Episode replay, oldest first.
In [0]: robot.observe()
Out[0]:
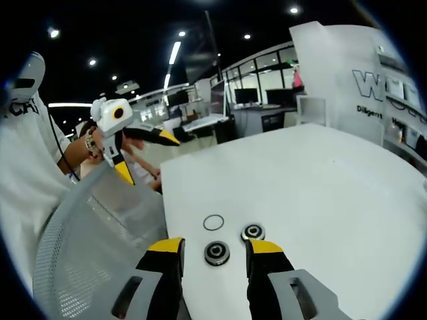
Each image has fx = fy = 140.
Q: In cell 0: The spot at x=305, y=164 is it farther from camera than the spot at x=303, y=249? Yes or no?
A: yes
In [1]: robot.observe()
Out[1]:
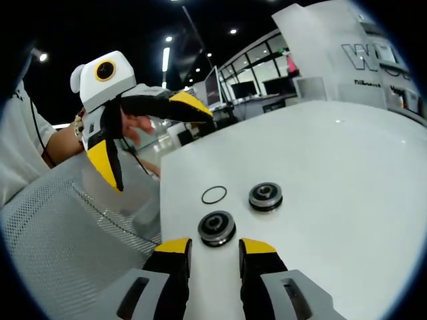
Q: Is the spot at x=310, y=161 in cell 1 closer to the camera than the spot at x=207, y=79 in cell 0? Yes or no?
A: yes
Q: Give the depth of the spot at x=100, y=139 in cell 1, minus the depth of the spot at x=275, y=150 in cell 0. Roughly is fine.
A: -45cm
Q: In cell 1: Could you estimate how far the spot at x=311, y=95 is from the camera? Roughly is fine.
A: ~126cm
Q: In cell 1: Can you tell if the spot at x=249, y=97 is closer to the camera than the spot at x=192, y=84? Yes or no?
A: yes
